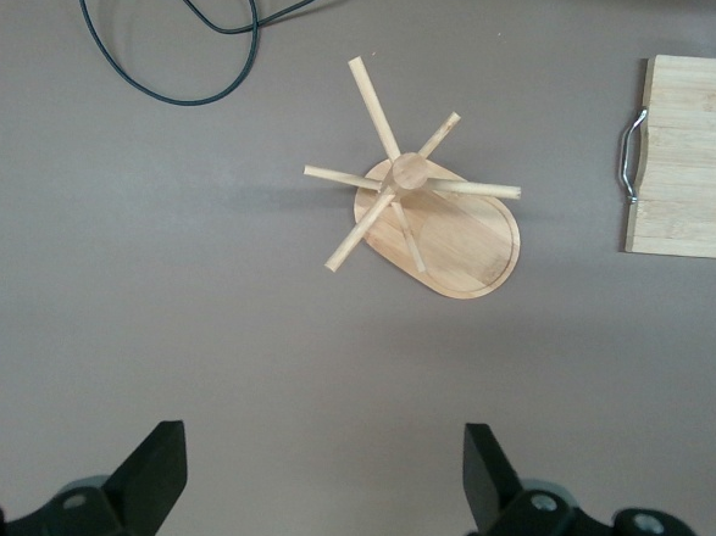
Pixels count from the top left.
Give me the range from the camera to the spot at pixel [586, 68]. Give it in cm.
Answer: 58.6 cm.
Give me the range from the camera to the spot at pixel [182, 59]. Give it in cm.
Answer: 58.1 cm.
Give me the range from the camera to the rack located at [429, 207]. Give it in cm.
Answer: 59.1 cm.
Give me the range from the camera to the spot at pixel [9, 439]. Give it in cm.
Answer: 62.3 cm.
